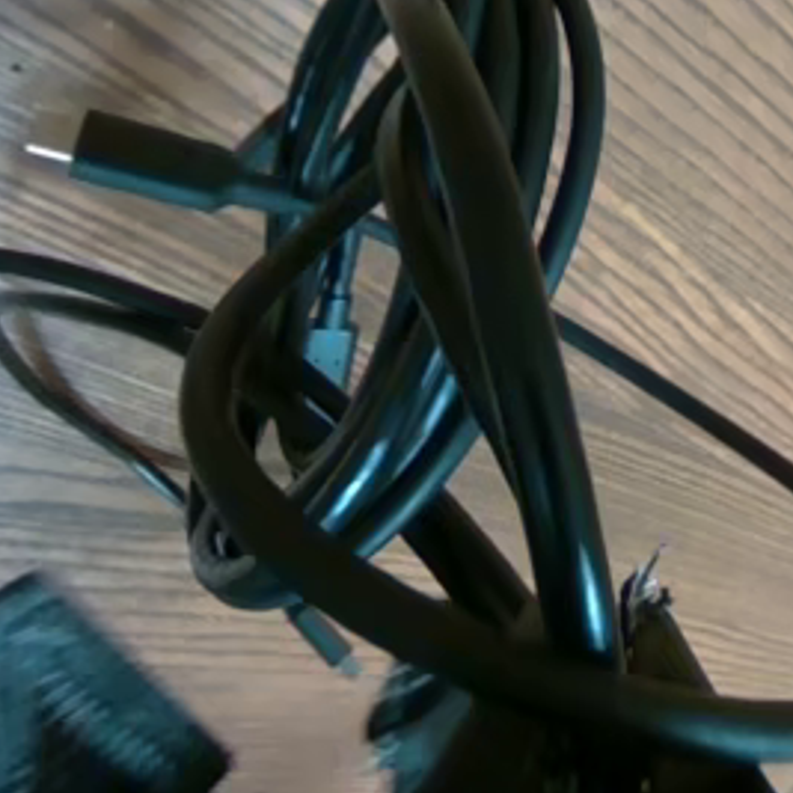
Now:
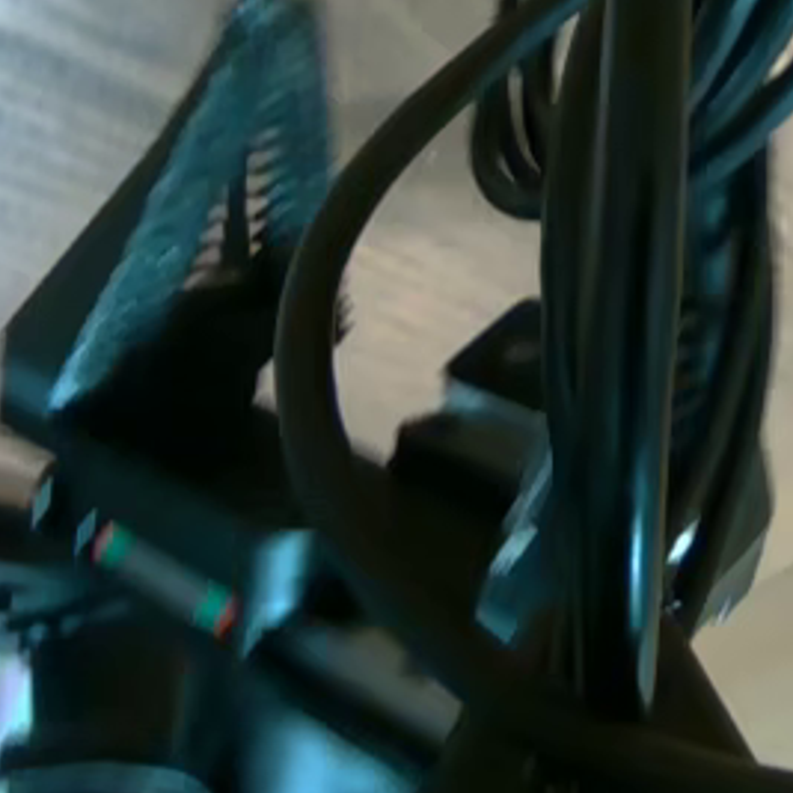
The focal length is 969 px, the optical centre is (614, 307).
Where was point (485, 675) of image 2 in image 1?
on the gripper
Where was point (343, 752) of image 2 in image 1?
out of view
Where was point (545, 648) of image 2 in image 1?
on the gripper
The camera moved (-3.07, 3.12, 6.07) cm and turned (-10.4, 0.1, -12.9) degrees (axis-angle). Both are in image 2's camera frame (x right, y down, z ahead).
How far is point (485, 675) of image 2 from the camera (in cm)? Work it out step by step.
In image 1: it moves with the camera, so can't triangulate
Depth ≈ 7.2 cm
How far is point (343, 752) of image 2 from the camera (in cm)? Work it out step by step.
In image 1: out of view, so can't triangulate
Depth ≈ 14.1 cm
